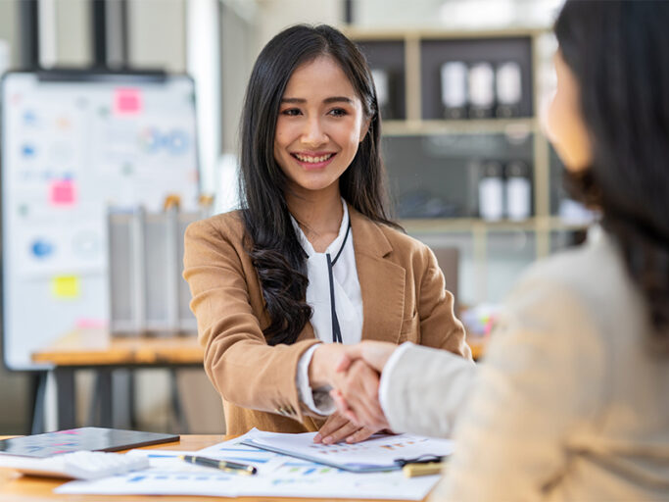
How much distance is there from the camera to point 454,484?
0.83 m

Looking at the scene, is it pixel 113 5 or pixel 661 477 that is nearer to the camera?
pixel 661 477

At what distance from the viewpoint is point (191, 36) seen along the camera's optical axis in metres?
5.85

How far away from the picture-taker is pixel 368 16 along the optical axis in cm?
659

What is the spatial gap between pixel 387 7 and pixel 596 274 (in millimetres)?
5969

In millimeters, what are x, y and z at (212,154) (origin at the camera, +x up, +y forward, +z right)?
(652, 6213, -827)

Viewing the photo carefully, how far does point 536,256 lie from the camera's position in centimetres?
588

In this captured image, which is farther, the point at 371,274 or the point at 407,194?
the point at 407,194

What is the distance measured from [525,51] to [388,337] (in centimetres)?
446

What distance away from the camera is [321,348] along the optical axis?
136cm

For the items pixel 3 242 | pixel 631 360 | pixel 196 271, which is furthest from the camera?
pixel 3 242

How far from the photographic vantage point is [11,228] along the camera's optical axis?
12.6 feet

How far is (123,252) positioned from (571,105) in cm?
249

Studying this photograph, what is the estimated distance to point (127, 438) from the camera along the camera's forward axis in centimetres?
150

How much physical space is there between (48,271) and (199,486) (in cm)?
293

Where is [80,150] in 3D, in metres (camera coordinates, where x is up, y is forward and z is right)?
(0.44, 4.01, -1.10)

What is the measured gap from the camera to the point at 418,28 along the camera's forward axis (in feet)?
19.1

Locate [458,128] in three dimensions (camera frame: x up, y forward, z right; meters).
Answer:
(0.77, 5.79, 0.78)

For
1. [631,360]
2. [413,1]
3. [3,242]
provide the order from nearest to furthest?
[631,360]
[3,242]
[413,1]

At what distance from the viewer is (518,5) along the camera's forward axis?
6.16m

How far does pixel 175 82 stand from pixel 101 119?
1.19ft

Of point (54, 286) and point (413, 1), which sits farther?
point (413, 1)

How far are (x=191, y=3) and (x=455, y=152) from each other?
1956 mm
